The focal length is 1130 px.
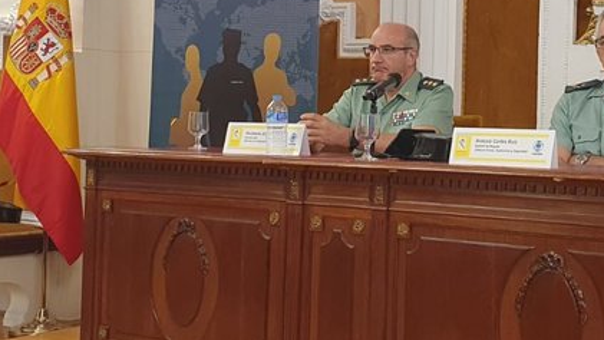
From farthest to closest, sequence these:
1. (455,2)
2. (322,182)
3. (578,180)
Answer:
(455,2), (322,182), (578,180)

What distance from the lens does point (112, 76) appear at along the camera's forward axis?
511 cm

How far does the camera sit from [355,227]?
9.22 ft

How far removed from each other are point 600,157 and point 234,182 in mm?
1035

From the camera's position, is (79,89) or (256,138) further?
(79,89)

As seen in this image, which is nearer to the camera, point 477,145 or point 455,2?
point 477,145

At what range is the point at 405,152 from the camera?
2.91 m

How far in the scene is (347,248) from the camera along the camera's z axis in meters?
2.82

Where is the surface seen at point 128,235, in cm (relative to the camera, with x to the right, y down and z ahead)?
(-50, 19, 331)

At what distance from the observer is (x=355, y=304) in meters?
2.79

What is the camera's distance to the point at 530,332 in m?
2.49

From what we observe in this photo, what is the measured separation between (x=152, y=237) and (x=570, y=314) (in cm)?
130

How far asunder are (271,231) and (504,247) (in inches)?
27.2

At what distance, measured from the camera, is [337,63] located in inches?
191

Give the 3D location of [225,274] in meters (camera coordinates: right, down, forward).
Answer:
(-0.20, 0.28, 3.07)

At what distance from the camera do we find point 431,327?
266cm

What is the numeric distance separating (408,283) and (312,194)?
37 cm

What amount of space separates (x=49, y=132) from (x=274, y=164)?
6.22 ft

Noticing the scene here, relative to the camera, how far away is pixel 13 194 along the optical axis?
17.1ft

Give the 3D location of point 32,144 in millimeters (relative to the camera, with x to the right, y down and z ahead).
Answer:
(-1065, -107, 4570)

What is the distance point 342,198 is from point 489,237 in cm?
43

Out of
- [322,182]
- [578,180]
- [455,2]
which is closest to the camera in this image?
[578,180]

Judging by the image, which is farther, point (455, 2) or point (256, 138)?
point (455, 2)
